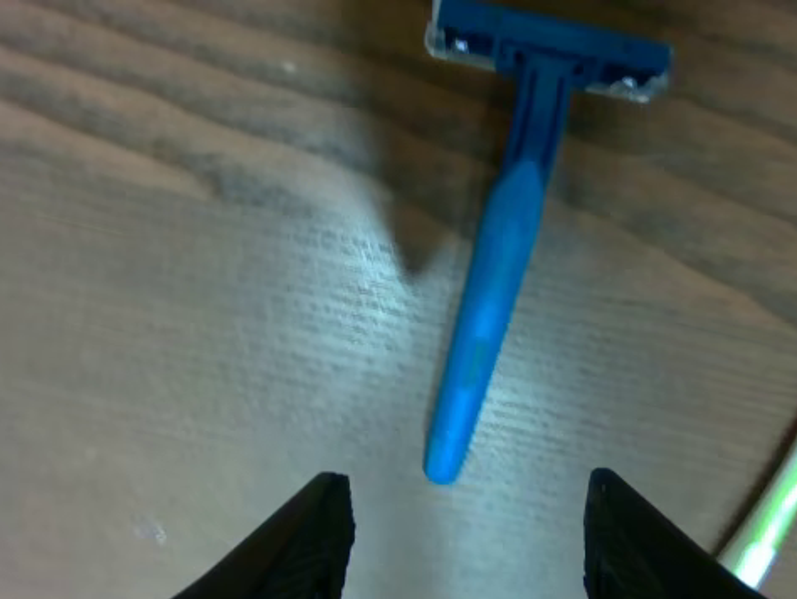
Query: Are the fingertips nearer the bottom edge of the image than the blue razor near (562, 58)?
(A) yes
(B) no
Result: (A)
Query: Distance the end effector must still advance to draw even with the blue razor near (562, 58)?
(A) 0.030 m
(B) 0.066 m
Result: (A)
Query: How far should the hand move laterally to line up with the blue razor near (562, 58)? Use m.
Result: Right by 0.019 m.
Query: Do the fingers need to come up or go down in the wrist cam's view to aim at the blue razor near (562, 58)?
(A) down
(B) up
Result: (B)
